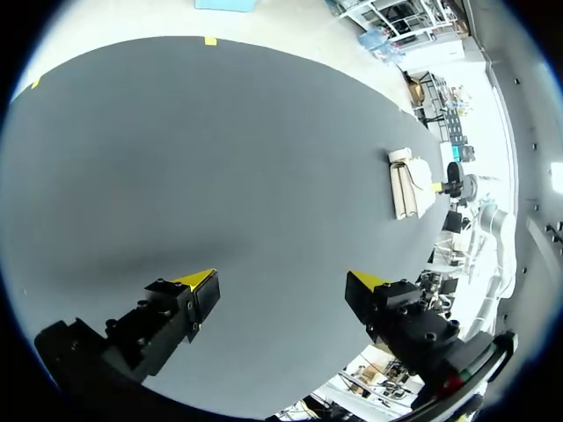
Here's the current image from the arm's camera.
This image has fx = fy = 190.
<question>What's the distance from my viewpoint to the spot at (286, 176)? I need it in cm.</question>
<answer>About 22.2 centimeters</answer>
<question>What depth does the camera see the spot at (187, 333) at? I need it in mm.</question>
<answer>About 63 millimeters</answer>
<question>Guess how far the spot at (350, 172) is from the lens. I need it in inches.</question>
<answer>About 11.5 inches</answer>
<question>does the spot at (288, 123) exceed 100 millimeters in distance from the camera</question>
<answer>Yes</answer>
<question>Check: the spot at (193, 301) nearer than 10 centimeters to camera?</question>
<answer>Yes</answer>
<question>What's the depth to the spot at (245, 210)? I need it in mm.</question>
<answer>About 195 millimeters</answer>
